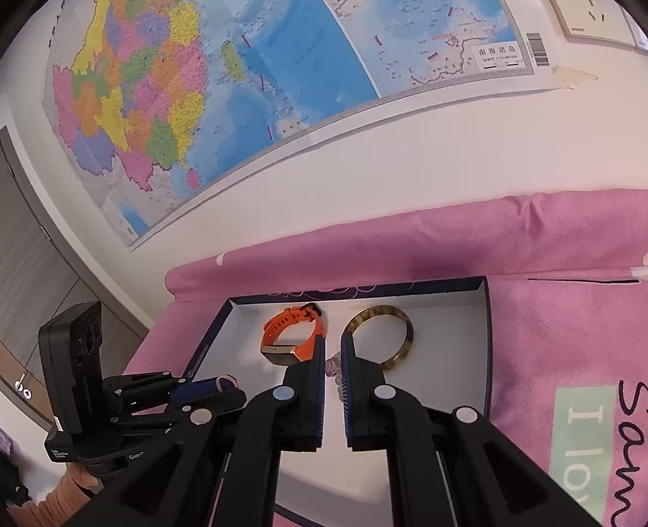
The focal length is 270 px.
the depth at pixel (254, 390), in inches? Just the number. Answer: 9.0
the depth at pixel (360, 171), in inches? Just the number. Answer: 9.6
the depth at pixel (405, 291), in inches? Just the number. Answer: 8.0
the depth at pixel (238, 159), in inches? Just the number. Answer: 11.1
the depth at pixel (296, 337), in inches? Just the number. Answer: 10.0
